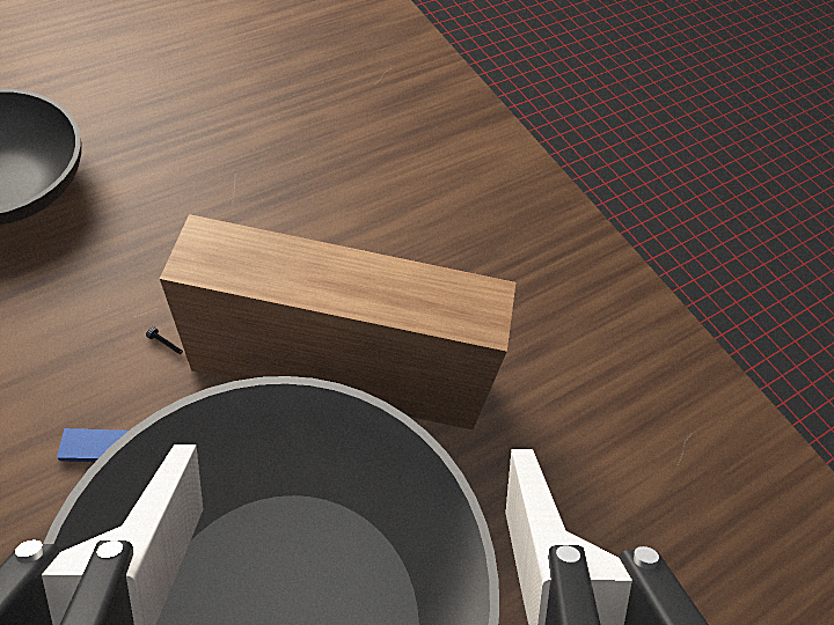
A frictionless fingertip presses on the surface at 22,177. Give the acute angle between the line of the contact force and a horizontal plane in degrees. 90 degrees.
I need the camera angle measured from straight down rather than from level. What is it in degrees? 32 degrees.
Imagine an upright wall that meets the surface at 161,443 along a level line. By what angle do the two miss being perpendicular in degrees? 87 degrees.
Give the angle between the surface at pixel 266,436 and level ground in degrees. 82 degrees.
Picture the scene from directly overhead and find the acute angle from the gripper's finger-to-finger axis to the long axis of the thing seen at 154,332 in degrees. 33 degrees.
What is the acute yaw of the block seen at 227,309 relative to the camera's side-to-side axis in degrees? 10 degrees.
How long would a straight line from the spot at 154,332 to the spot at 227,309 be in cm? 9 cm.
